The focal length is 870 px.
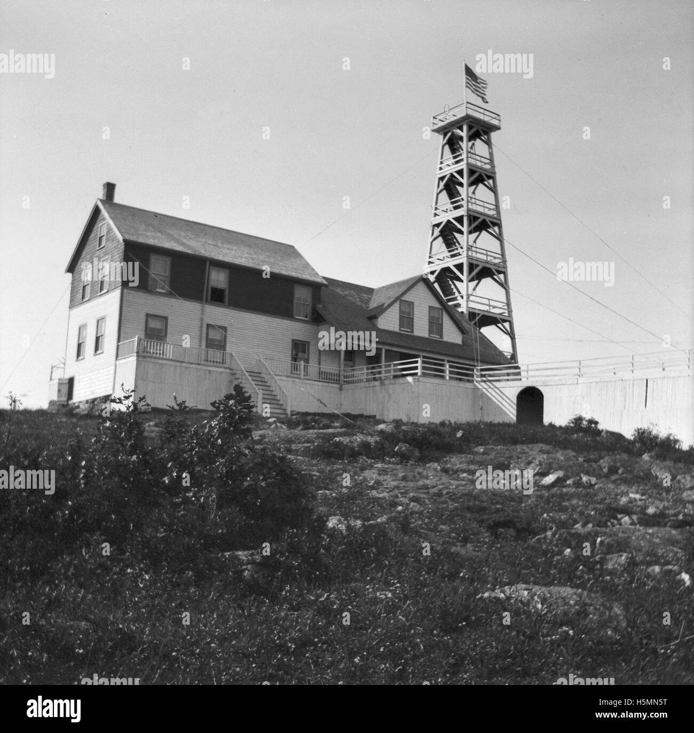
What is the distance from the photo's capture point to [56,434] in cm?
2284

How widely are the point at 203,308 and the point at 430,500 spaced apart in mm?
19471

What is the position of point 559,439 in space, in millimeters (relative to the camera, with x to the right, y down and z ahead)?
(7020, 2428, 28625)

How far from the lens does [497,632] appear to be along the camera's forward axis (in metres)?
12.1

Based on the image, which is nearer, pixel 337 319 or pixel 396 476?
pixel 396 476

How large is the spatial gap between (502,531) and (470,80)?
47411 millimetres

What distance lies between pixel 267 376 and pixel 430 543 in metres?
20.6

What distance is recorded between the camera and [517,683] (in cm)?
1107

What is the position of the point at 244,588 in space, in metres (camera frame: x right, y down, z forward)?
(-1.57, 3.40, 13.25)

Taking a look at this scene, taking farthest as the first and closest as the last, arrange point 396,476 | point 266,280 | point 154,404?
point 266,280, point 154,404, point 396,476

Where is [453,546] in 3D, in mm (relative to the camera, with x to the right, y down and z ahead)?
(1950, 3299, 15844)

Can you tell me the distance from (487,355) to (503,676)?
113ft

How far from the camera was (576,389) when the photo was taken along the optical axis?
35.5 metres

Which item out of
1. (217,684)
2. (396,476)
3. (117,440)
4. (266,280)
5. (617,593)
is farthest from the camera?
(266,280)

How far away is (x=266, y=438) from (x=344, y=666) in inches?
582

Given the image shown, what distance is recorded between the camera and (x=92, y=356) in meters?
35.5

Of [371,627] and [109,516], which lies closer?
[371,627]

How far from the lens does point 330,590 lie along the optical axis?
1345 cm

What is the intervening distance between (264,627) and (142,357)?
21.3 metres

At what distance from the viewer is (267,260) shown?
39281 mm

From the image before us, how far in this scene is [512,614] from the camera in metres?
12.7

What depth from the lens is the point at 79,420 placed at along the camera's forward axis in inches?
1138

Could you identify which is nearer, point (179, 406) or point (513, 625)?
point (513, 625)
